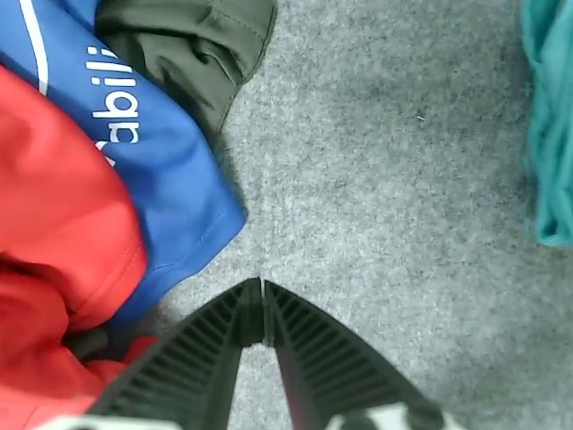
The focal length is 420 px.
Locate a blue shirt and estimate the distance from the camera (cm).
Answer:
[151,153], 19.7 cm

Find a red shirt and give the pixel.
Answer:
(51, 207)

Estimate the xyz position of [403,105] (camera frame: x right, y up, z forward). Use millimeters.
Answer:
(59, 55, 214)

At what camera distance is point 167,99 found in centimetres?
19.7

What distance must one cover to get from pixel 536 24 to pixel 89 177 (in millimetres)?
208

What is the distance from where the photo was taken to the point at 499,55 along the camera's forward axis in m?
0.21

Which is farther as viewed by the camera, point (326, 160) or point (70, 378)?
point (326, 160)

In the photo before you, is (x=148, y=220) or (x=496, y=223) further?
(x=496, y=223)

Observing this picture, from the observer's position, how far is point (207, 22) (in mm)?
195

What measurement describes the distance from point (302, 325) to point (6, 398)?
128mm

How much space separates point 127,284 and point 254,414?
0.387ft

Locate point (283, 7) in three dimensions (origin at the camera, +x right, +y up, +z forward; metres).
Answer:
(-0.002, 0.100, 0.207)

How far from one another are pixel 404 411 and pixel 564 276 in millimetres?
197

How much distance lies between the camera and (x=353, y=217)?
228 millimetres

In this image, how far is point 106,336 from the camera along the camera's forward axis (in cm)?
22.3

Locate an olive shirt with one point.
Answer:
[198, 39]

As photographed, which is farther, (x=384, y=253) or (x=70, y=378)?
(x=384, y=253)

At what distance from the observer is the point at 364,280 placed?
0.771 ft

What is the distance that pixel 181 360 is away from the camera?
0.308 ft

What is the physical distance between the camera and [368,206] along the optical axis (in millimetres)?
226
